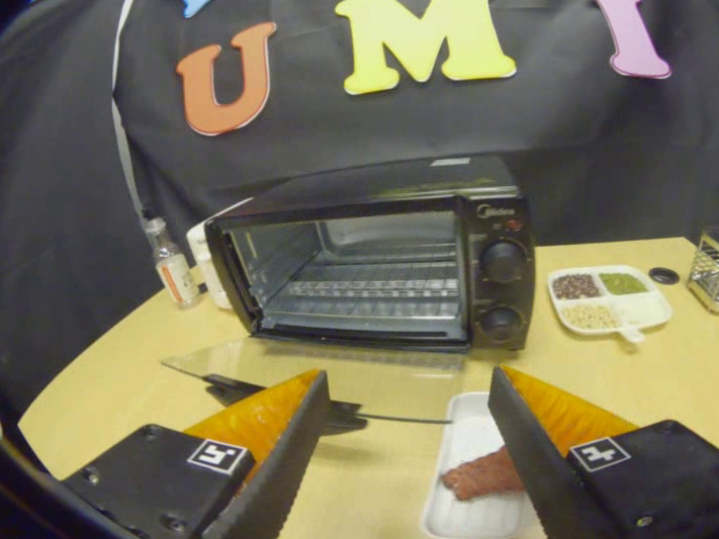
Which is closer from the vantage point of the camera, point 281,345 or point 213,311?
point 281,345

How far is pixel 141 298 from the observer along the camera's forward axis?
845mm

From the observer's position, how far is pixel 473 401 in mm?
273

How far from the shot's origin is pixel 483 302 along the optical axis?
0.28m

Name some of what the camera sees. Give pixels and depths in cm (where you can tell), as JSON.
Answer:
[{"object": "white tray", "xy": [474, 520]}, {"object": "black toaster oven", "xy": [382, 267], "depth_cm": 48.1}, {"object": "small black disc", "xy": [663, 274], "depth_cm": 32.9}, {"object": "wooden table", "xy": [716, 383]}, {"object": "white divided dish", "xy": [644, 310], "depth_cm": 27.7}]

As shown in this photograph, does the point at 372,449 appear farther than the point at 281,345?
No

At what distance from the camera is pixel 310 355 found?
39.5 cm

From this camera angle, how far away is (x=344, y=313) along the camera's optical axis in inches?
15.71

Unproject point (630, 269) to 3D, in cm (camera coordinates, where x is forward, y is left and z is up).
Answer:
(36.0, -39.8, -0.9)

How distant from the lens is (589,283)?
1.206ft

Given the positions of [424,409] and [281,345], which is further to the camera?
[281,345]

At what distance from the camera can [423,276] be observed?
0.43 meters

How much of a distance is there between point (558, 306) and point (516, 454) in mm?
318

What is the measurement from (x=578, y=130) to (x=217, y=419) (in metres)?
0.70

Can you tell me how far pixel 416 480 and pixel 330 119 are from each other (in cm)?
69.2

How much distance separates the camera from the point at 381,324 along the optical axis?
36.8 centimetres

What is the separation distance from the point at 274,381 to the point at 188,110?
2.570 ft

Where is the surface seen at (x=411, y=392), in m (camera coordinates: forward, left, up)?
(0.309, -0.048, -0.146)
